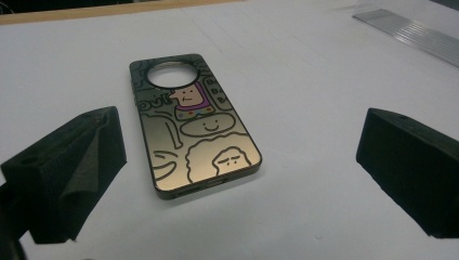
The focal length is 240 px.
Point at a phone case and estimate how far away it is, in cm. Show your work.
Location: (193, 124)
Edge pixels: (143, 132), (235, 111)
Apparent size = sqrt((235 - 143)^2 + (132 - 111)^2) = 94 px
Physical size ≈ 7.8 cm
Depth = focal length * physical size / apparent size = 240 * 7.8 / 94 = 19.9 cm
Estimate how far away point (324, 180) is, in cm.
17.8
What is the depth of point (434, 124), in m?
0.23
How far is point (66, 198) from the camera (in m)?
0.06
